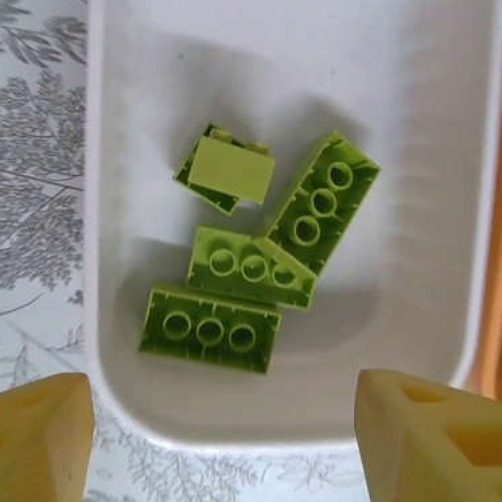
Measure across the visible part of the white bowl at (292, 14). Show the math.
Real size ≈ 16.3 cm
Edges: (86, 161), (494, 168)
Apparent size = √((494 − 86)² + (168 − 161)²) = 408 px
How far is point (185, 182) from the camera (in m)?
0.242
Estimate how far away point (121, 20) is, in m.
0.248
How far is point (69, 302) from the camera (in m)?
0.265
